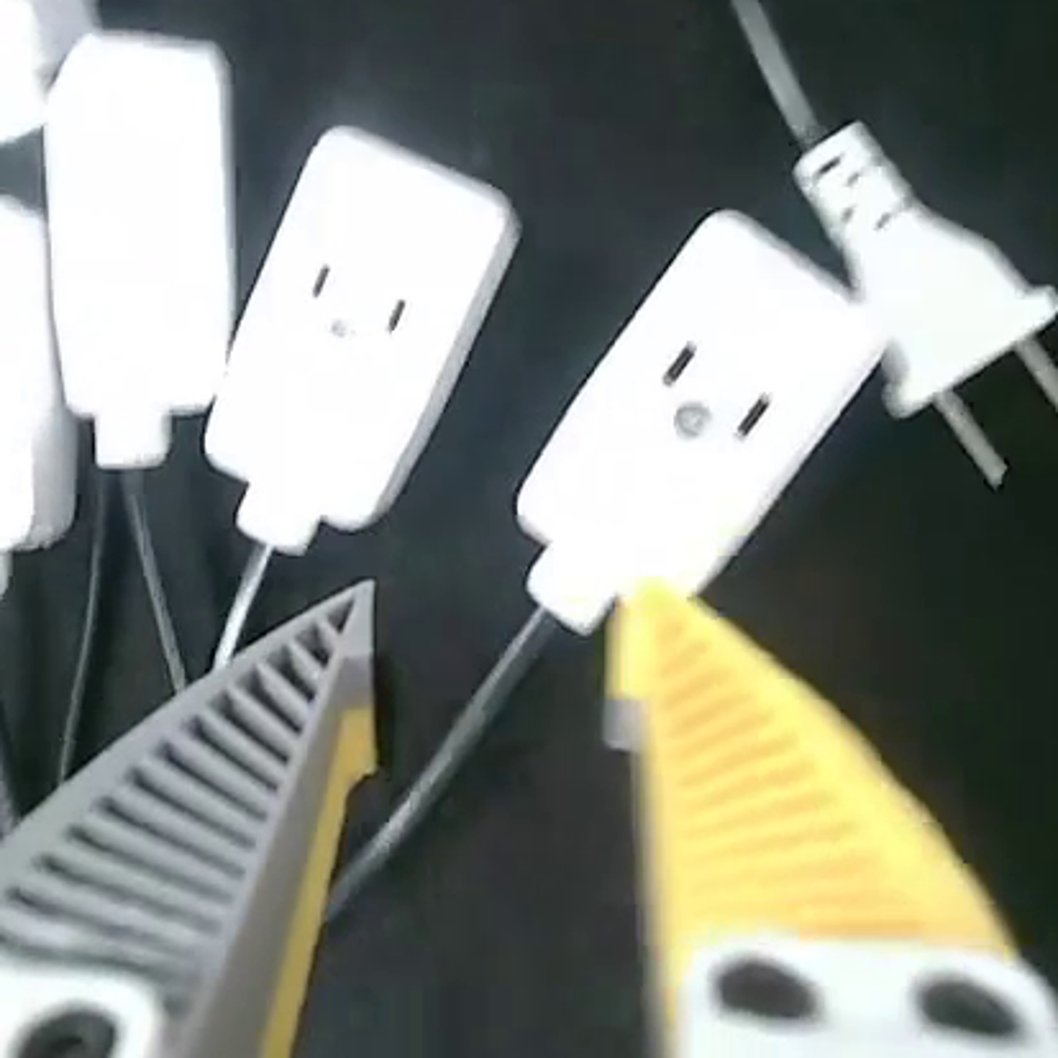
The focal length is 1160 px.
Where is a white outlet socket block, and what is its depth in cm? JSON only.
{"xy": [139, 144], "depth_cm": 16.6}
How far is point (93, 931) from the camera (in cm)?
8.2
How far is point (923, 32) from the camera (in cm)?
17.3
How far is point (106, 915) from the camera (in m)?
0.084
